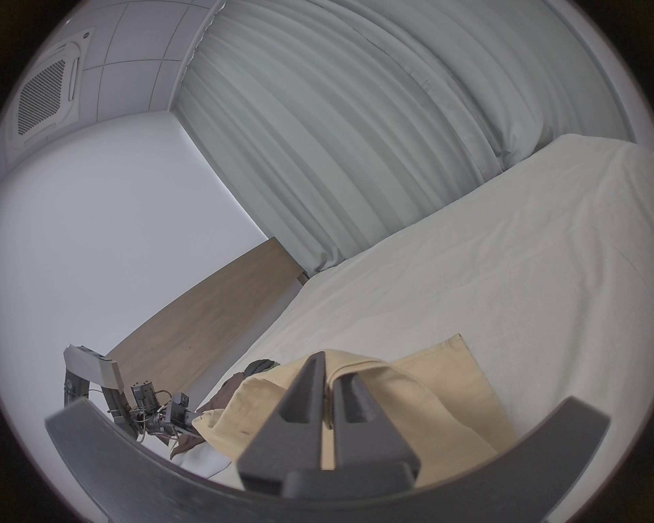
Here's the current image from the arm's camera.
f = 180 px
Prompt: Give me the range from the camera to the spot at [208, 235].
(A) 2428 mm
(B) 1150 mm
(C) 545 mm
Response: B

Prompt: Give me the range from the camera to the spot at [252, 243].
(A) 2728 mm
(B) 1379 mm
(C) 697 mm
(D) 5399 mm
Response: B

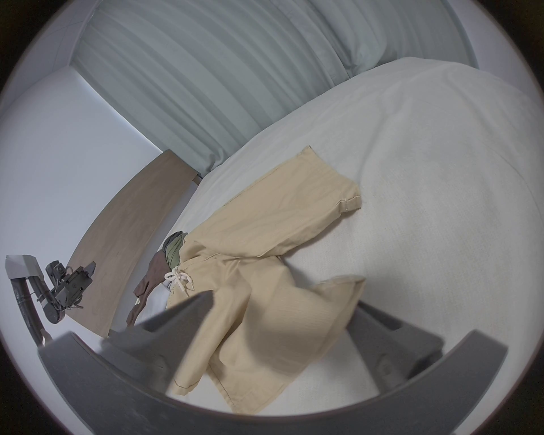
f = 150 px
Prompt: Give me the range from the camera to the spot at [327, 180].
(A) 204 mm
(B) 552 mm
(C) 124 mm
(D) 335 mm
Response: A

Prompt: Give me the range from the camera to the spot at [401, 249].
(A) 356 mm
(B) 101 mm
(C) 189 mm
(D) 54 mm
Response: B

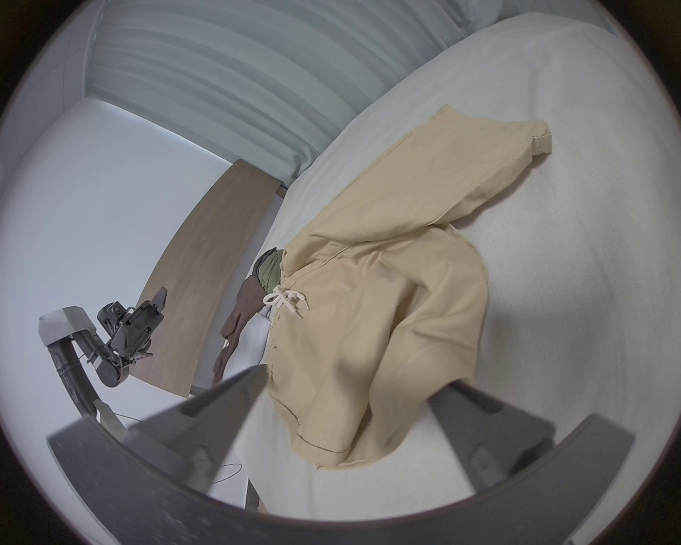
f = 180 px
Prompt: Give me the range from the camera to the spot at [453, 129].
(A) 357 mm
(B) 190 mm
(C) 101 mm
Response: B

Prompt: Give me the range from the camera to the spot at [478, 194].
(A) 113 mm
(B) 211 mm
Response: A

